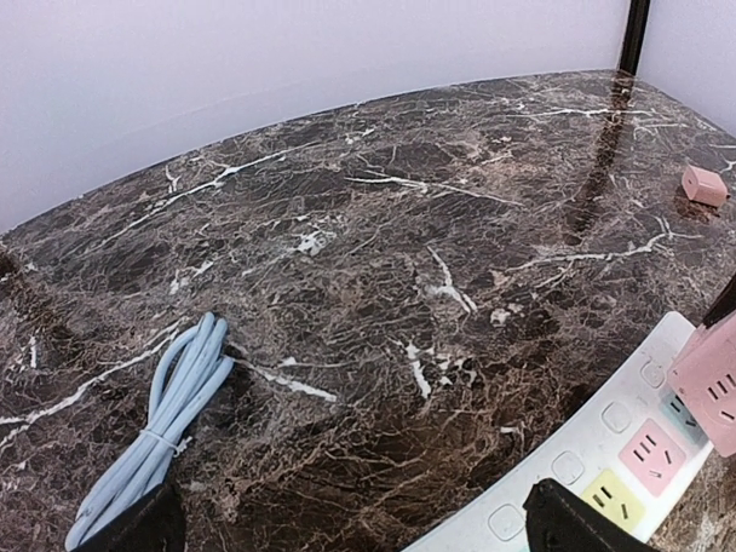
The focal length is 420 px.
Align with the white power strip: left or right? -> For alignment with the white power strip, the direction of travel is right.
